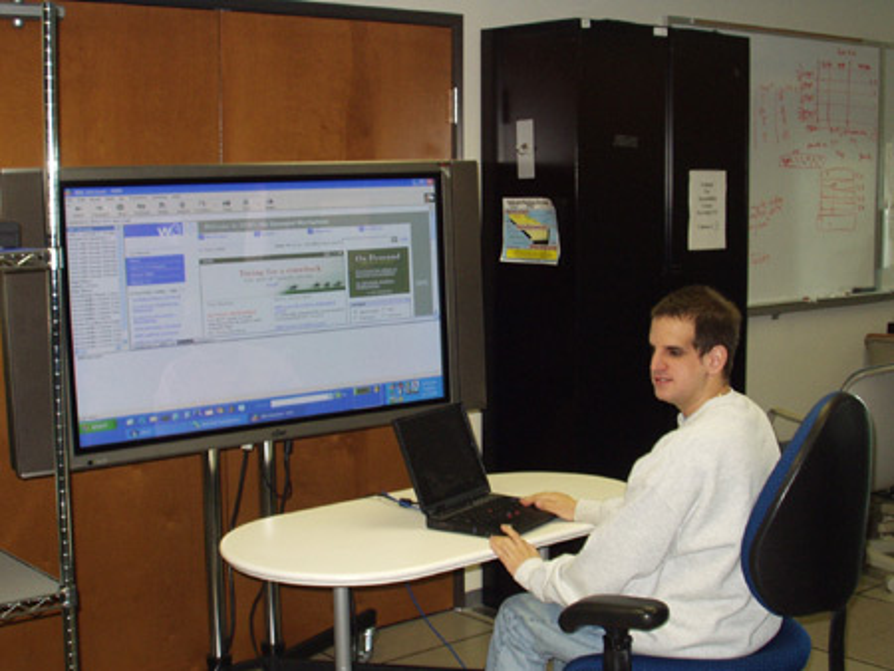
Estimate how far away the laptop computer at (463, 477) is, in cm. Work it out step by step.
Endpoints: (418, 412), (521, 534)
Actual span ~ 34.1 cm
Span in pixels = sqrt((521 - 418)**2 + (534 - 412)**2) = 160 px
Focal length ~ 1160 px
Depth = focal length * actual span / span in pixels = 1160 * 34.1 / 160 = 247.2 cm
